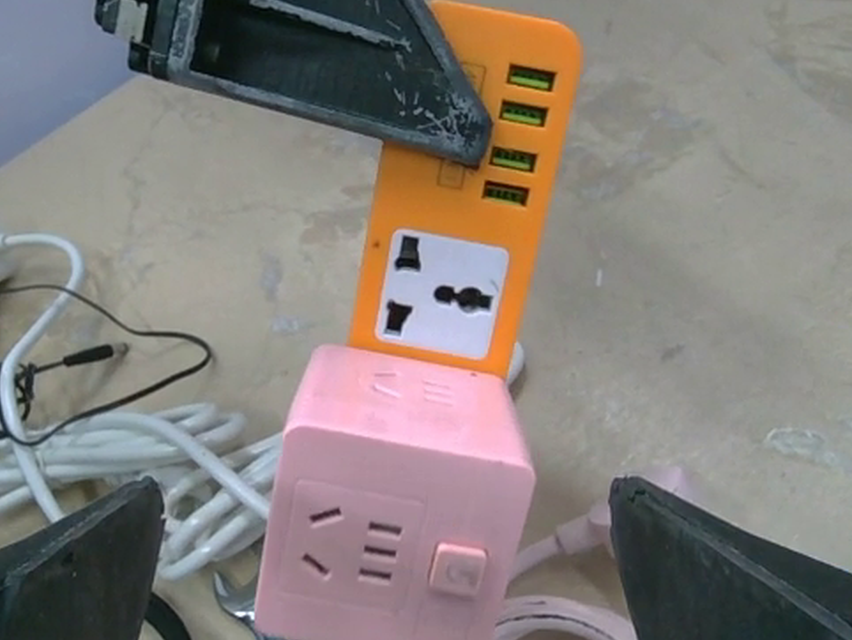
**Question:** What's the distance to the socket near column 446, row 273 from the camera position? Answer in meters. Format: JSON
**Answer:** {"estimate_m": 0.217}

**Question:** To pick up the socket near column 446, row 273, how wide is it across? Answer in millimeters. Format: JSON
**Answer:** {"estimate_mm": 33}

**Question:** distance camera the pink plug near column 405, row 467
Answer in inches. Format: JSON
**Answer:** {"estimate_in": 6.7}

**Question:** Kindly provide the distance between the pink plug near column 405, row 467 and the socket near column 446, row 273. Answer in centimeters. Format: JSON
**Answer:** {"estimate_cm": 6.7}

